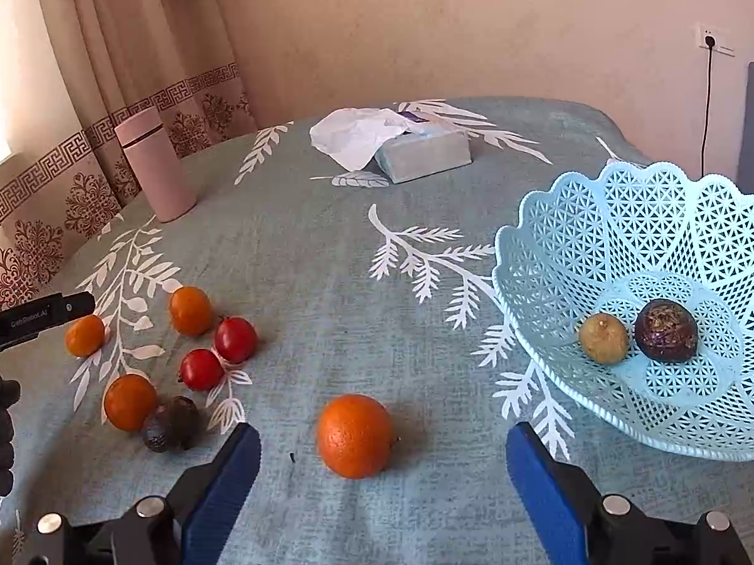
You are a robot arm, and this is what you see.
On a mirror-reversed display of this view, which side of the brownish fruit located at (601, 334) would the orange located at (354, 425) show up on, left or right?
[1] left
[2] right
2
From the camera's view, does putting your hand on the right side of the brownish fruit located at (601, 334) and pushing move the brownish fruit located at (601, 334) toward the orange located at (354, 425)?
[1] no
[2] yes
2
